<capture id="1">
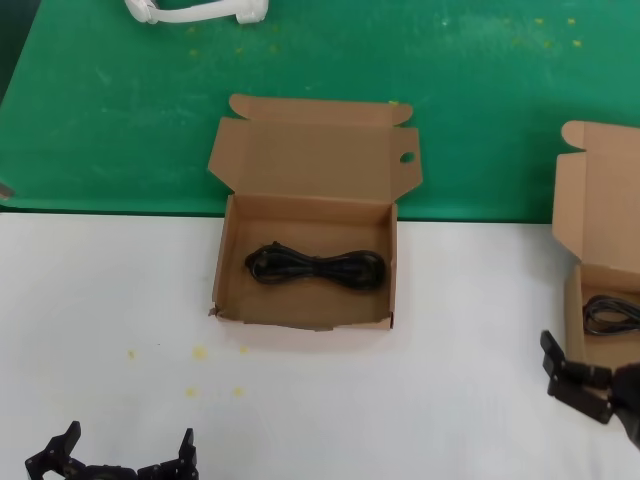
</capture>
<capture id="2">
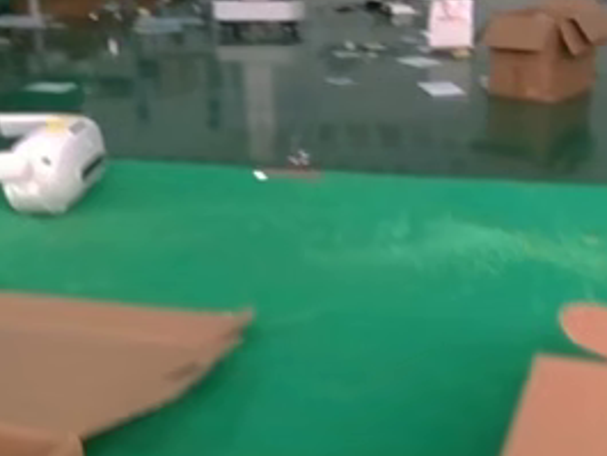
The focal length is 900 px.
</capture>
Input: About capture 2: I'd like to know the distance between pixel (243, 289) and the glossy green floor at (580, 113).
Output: 13.8 feet
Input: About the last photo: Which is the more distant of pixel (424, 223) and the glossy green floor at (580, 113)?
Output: The glossy green floor at (580, 113)
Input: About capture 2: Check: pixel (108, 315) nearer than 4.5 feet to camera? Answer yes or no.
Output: Yes
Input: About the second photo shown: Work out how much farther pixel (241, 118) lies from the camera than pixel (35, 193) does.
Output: 12.3 feet
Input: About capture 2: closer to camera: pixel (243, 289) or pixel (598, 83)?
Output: Pixel (243, 289)
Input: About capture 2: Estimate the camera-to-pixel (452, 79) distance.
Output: 17.5 feet
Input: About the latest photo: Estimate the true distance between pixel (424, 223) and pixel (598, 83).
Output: 15.2 feet
